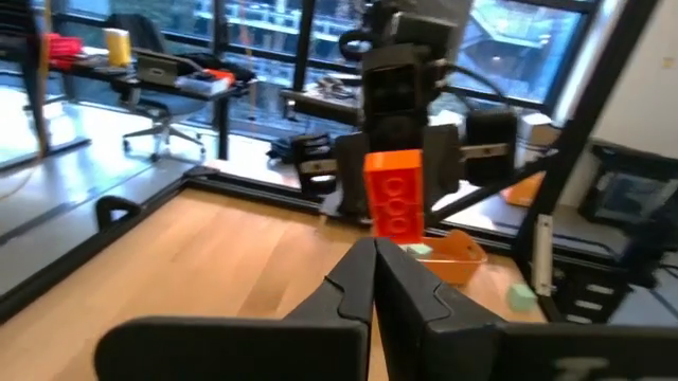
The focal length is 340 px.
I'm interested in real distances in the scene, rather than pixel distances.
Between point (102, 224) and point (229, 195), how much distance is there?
9.35 inches

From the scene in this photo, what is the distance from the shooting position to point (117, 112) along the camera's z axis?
3.65m

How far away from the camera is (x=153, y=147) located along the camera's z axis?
294.8cm

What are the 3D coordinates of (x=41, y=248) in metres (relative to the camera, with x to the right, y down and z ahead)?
(-1.556, 0.282, 1.753)

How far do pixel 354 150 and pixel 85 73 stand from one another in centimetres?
228.1

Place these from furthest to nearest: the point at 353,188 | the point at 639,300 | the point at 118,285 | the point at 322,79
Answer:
the point at 639,300 > the point at 322,79 > the point at 118,285 > the point at 353,188

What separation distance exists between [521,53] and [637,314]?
232.0 centimetres

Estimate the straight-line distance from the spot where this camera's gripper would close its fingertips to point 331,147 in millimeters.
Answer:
212

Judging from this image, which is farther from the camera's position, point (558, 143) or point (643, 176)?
point (643, 176)

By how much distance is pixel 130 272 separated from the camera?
0.50 meters

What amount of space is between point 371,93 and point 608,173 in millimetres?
3514

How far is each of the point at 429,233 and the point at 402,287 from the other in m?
0.67

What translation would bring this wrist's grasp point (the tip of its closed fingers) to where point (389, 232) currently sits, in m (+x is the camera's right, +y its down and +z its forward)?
(0.021, 0.007, 0.118)

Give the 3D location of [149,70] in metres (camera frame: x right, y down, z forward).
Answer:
(-1.052, -0.676, 1.856)

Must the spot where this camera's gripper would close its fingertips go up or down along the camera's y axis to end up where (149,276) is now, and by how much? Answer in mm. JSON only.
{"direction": "down", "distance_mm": 102}

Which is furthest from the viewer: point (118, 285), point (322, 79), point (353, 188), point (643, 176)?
point (643, 176)

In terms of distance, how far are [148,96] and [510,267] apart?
3.00 meters

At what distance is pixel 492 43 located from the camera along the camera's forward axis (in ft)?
10.37

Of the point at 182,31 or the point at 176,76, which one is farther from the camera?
the point at 182,31

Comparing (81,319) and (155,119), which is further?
(155,119)

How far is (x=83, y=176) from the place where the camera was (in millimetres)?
2450

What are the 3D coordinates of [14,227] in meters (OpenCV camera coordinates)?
(-1.785, 0.181, 1.845)

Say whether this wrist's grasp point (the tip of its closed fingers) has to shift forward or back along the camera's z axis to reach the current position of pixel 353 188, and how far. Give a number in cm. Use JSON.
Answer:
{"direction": "forward", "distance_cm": 20.7}

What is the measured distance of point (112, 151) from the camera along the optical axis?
2880mm

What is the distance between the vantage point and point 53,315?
411 millimetres

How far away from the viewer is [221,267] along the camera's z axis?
1.784 ft

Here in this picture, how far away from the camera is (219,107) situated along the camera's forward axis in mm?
2208
